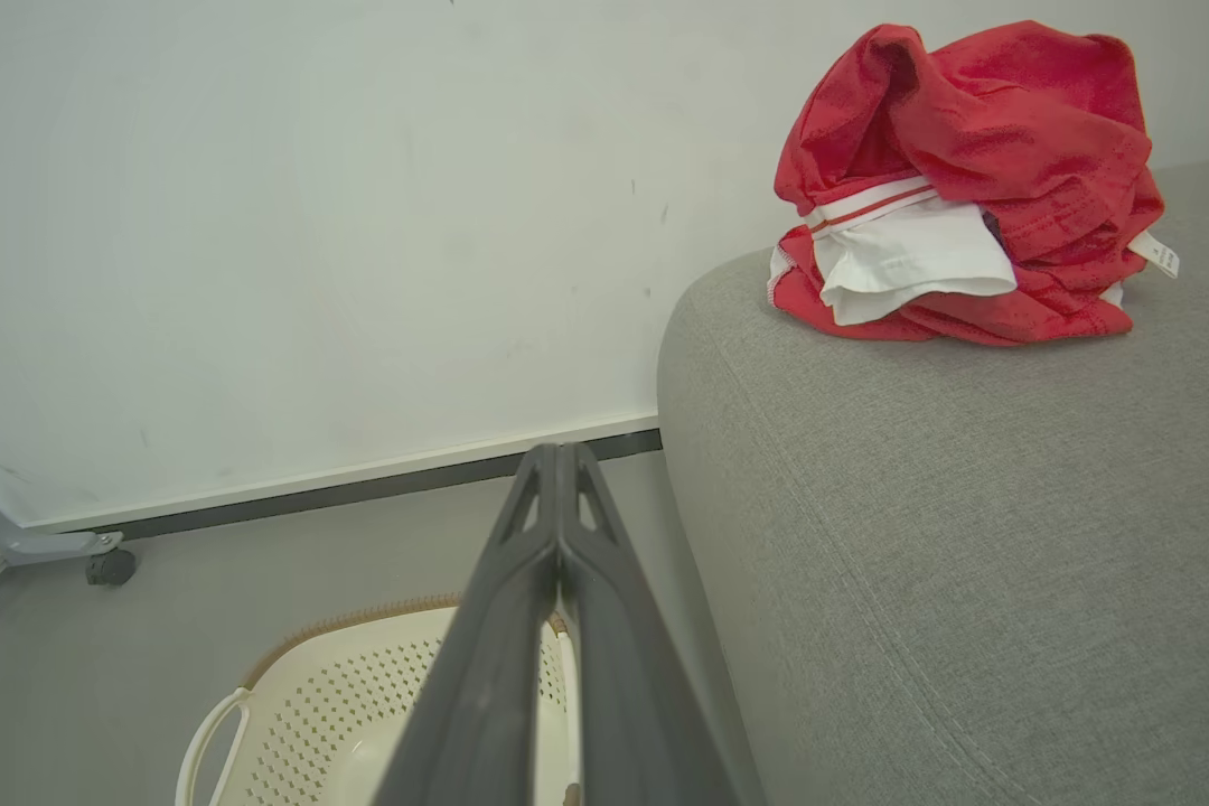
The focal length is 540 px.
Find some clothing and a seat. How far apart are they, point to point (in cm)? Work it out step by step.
Clothing: pixel (965, 178), depth ≈ 27.4 cm
Seat: pixel (982, 514), depth ≈ 23.1 cm
Gap across the image ≈ 17.2 cm
Depth gap = 27.4 - 23.1 = 4.3 cm
Straight-line distance = √(gap across the image² + depth gap²) = √(17.2² + 4.3²) = 17.7 cm
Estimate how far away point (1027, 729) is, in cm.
18.0
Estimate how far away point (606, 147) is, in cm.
59.1
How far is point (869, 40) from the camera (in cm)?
26.6
